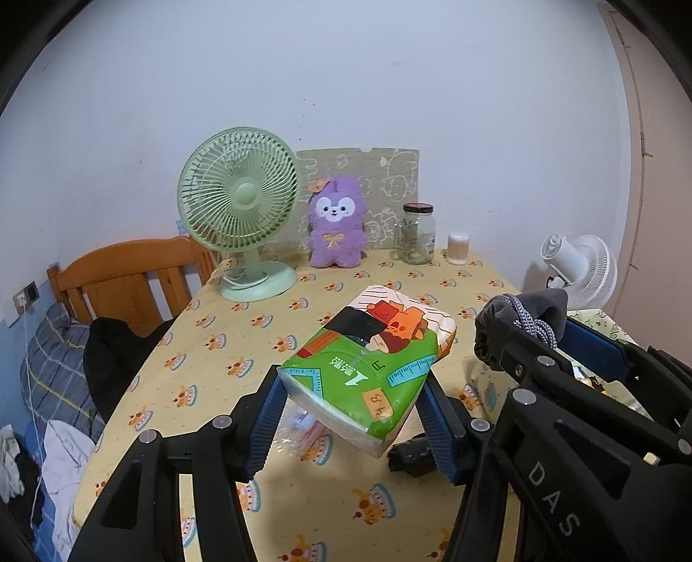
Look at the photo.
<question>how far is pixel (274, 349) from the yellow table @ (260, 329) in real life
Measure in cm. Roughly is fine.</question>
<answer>6 centimetres</answer>
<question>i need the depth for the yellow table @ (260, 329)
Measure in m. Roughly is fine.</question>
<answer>0.42 metres</answer>
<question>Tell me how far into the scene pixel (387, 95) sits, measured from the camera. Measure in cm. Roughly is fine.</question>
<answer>52 centimetres</answer>
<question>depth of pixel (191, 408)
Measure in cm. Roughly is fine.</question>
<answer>27 centimetres</answer>
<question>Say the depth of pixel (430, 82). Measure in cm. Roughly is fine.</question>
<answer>50 centimetres</answer>
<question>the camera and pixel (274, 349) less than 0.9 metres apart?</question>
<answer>yes</answer>
